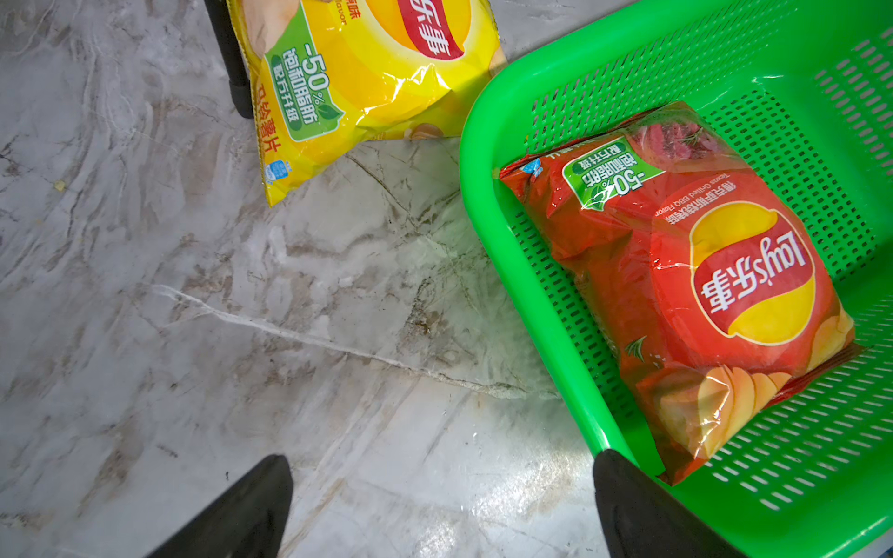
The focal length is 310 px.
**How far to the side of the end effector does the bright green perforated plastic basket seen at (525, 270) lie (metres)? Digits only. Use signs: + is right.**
+0.041

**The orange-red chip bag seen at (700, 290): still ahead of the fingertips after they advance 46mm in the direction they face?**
yes

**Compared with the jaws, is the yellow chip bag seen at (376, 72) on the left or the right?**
left

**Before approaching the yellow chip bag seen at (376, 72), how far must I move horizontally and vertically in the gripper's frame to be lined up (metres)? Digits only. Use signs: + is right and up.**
-0.039, +0.113

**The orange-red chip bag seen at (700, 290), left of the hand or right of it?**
right

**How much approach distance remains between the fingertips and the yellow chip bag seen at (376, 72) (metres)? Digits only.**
0.160

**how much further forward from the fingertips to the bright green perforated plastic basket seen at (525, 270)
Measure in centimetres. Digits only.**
7.6

